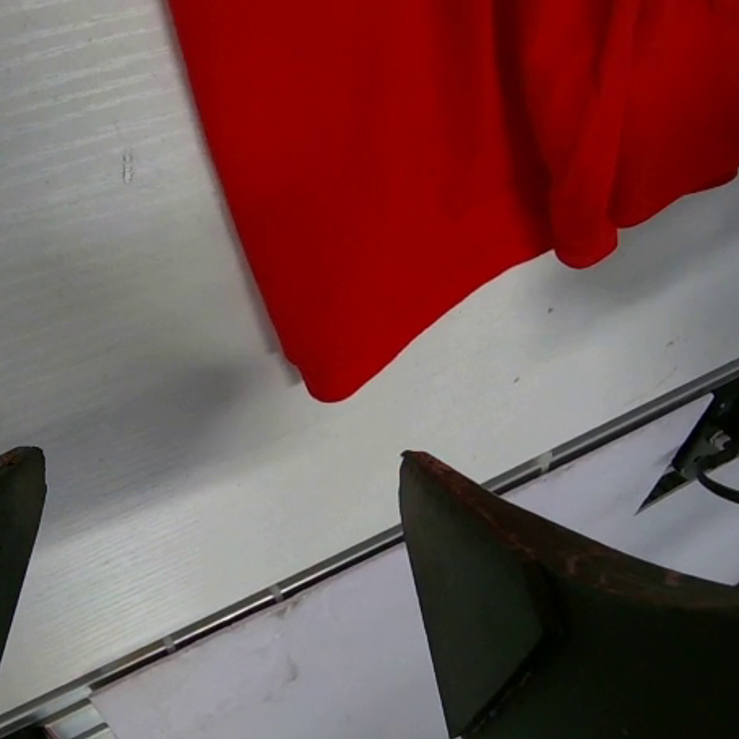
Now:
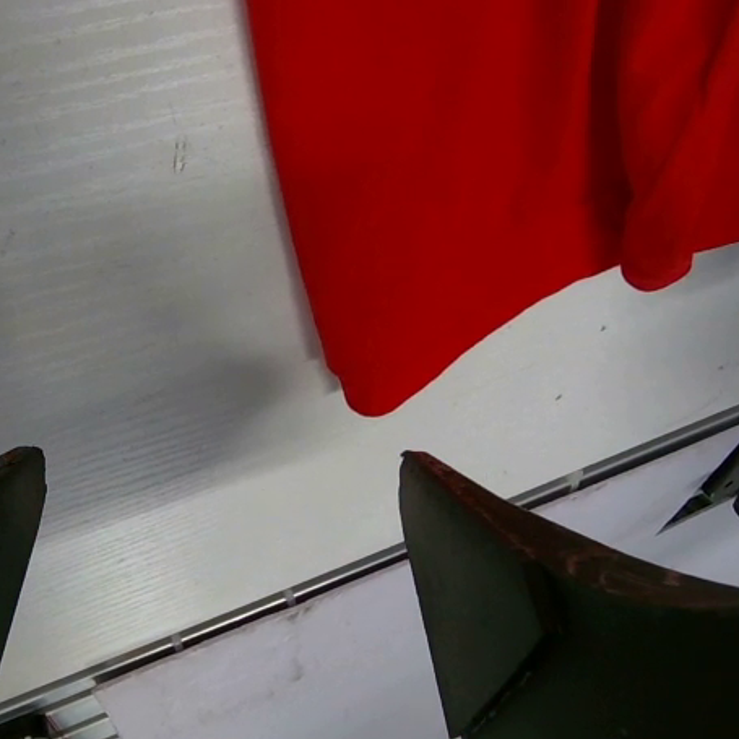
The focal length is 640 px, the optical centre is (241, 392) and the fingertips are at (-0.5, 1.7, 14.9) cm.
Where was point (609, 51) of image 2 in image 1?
[511, 47]
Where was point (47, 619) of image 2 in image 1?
[40, 625]
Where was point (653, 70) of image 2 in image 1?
[550, 62]
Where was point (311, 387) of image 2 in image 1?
[275, 382]
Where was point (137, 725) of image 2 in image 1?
[137, 733]
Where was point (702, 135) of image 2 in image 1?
[602, 118]
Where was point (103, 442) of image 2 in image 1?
[81, 443]
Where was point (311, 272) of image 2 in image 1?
[260, 269]
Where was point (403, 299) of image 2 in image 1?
[351, 291]
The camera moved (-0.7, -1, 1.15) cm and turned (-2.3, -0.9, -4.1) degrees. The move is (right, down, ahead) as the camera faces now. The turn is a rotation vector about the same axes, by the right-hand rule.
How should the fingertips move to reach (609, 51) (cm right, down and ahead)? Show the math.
Same point in image 1: (511, 47)
Lens distortion: small
Without the rotation = (511, 47) rotated by (2.3, 0.9, 4.1) degrees = (555, 32)
Shift in x = 555 - 609 = -54 px
Pixels from centre = 555 - 241 = 314 px
Depth = (focal length * move right - pixels from centre * move ahead) / shift = (640 * (-0.7) - 314 * 1.15) / (-54) = (-448 - 361.1) / (-54) = -809.1 / (-54) = 15.0 cm
Right of the camera: about 8.8 cm
Down from the camera: about -8.1 cm
Offset = (right, down, depth) - fingertips = (8.8, -8.1, 15.0) - (-0.5, 1.7, 14.9) = (9.3, -9.8, 0.1) cm
Would closing now pinch that exact spot? no
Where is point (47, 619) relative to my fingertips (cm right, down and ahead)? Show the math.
Same point in image 1: (40, 625)
Lens distortion: small
Without the rotation = (40, 625) rotated by (2.3, 0.9, 4.1) degrees = (39, 581)
Shift in y = 581 - 619 = -38 px
Pixels from centre = 581 - 392 = 189 px
Depth = (focal length * move down - pixels from centre * move ahead) / shift = (640 * (-1) - 189 * 1.15) / (-38) = (-640 - 217.35) / (-38) = -857.35 / (-38) = 22.6 cm
Right of the camera = (x - centre x) * depth / focal length = (47 - 241) * 22.6 / 640 = -6.9 cm
Down from the camera = (y - centre y) * depth / focal length = (619 - 392) * 22.6 / 640 = 8.0 cm
Offset = (right, down, depth) - fingertips = (-6.9, 8.0, 22.6) - (-0.5, 1.7, 14.9) = (-6.4, 6.3, 7.7) cm
Would closing now pinch that exact spot? no
